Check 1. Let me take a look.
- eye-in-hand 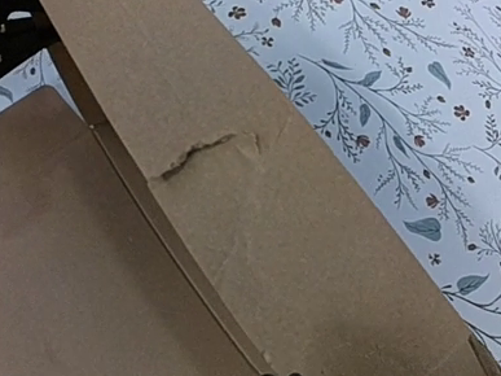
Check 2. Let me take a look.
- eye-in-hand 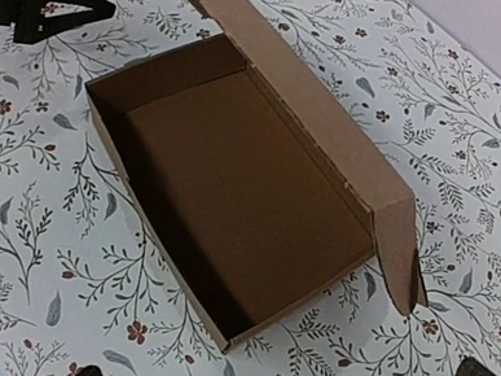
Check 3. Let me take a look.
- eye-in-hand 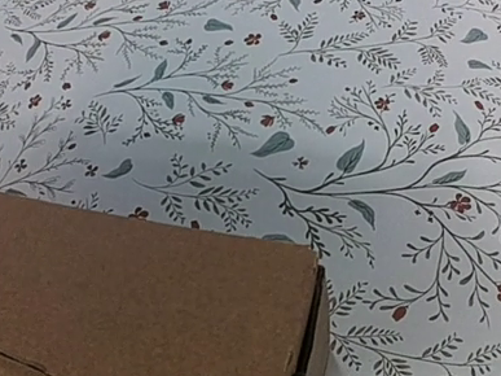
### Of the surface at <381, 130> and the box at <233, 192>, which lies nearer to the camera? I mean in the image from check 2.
the box at <233, 192>

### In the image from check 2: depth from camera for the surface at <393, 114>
19.5 inches

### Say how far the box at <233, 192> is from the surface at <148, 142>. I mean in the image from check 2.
3.9 inches

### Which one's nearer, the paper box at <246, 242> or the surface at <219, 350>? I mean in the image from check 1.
the paper box at <246, 242>

